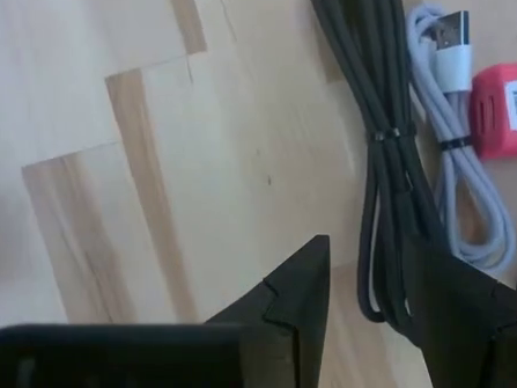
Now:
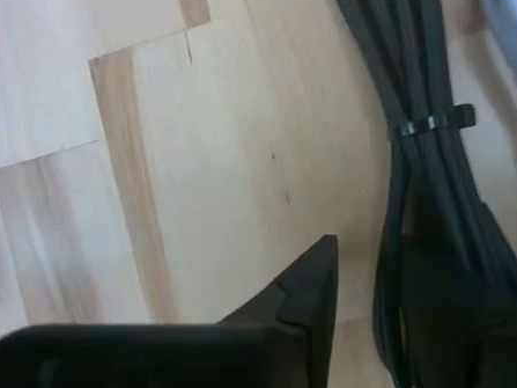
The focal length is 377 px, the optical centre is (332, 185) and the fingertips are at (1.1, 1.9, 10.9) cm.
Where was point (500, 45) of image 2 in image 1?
[411, 80]
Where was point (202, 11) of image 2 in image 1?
[200, 42]
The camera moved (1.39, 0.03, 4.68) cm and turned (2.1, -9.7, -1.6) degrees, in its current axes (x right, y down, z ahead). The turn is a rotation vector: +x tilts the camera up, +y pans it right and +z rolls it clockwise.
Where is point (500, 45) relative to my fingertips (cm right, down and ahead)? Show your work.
In image 1: (411, 80)
Lens distortion: small
Without the rotation = (411, 80) rotated by (-2.1, 9.7, 1.6) degrees = (483, 93)
Parallax in y = 93 - 45 = 48 px
Pixels from centre = 93 - 185 = -92 px
Depth = (focal length * move down - pixels from centre * move ahead) / parallax = (377 * 0.03 - (-92) * 4.68) / 48 = (11.31 - (-430.56)) / 48 = 441.87 / 48 = 9.2 cm
Right of the camera = (x - centre x) * depth / focal length = (500 - 332) * 9.2 / 377 = 4.1 cm
Down from the camera = (y - centre y) * depth / focal length = (45 - 185) * 9.2 / 377 = -3.4 cm
From the fingertips = (right, down, depth) - fingertips = (4.1, -3.4, 9.2) - (1.1, 1.9, 10.9) = (3.0, -5.3, -1.7) cm
Between the fingers? no
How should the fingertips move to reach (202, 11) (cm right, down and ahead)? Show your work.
In image 1: (200, 42)
Lens distortion: small
Without the rotation = (200, 42) rotated by (-2.1, 9.7, 1.6) degrees = (273, 61)
Parallax in x = 273 - 202 = 71 px
Pixels from centre = 273 - 332 = -59 px
Depth = (focal length * move right - pixels from centre * move ahead) / parallax = (377 * 1.39 - (-59) * 4.68) / 71 = (524.03 - (-276.12)) / 71 = 800.15 / 71 = 11.3 cm
Right of the camera = (x - centre x) * depth / focal length = (202 - 332) * 11.3 / 377 = -3.9 cm
Down from the camera = (y - centre y) * depth / focal length = (11 - 185) * 11.3 / 377 = -5.2 cm
From the fingertips = (right, down, depth) - fingertips = (-3.9, -5.2, 11.3) - (1.1, 1.9, 10.9) = (-5.0, -7.1, 0.4) cm
Between the fingers? no
